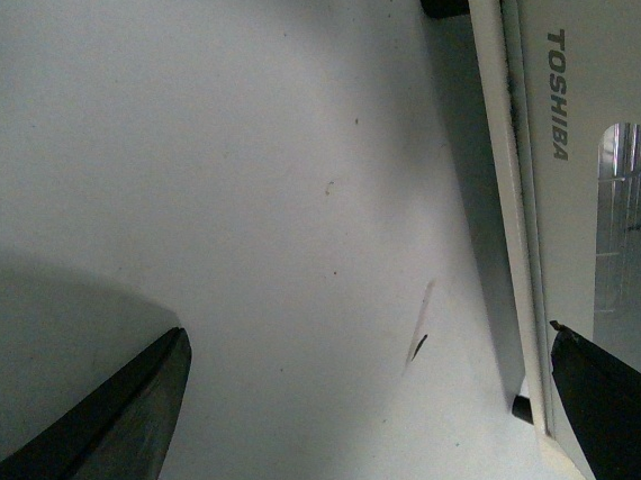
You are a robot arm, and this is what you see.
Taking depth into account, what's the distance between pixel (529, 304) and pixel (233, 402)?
13.6 centimeters
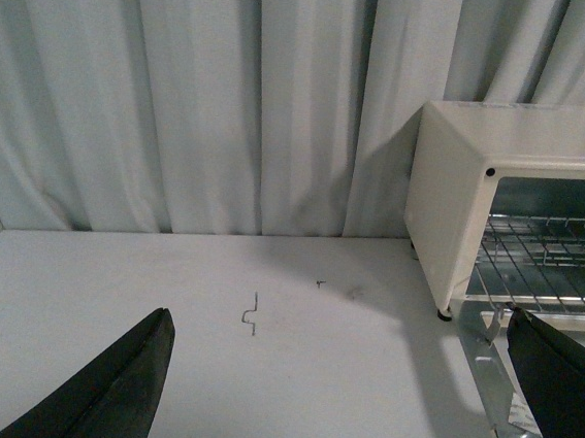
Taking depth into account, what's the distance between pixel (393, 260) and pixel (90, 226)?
43.6 centimeters
